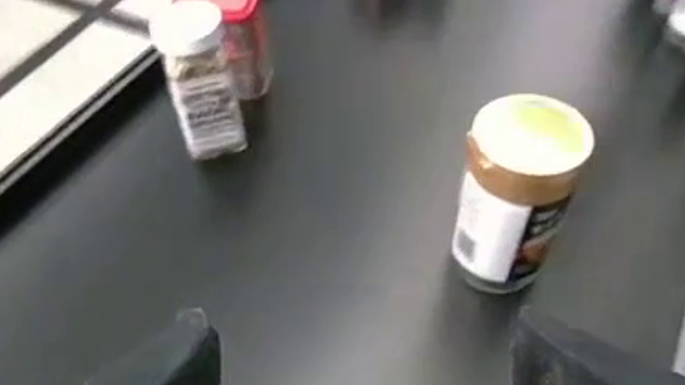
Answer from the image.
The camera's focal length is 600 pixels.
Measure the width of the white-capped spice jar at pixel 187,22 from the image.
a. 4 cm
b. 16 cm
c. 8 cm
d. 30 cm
a
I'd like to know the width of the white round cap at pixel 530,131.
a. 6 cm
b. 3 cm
a
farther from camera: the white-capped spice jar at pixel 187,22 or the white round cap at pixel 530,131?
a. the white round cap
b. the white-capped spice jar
b
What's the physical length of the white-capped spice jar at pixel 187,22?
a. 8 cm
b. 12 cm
b
